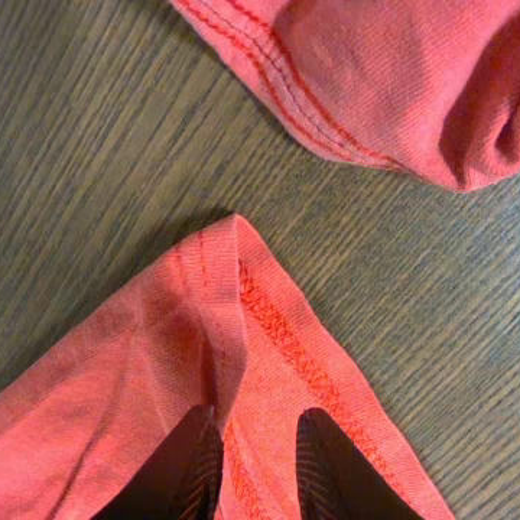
Distance from the claw tips to the orange cloth near [205, 337] is estimated at 3 cm.
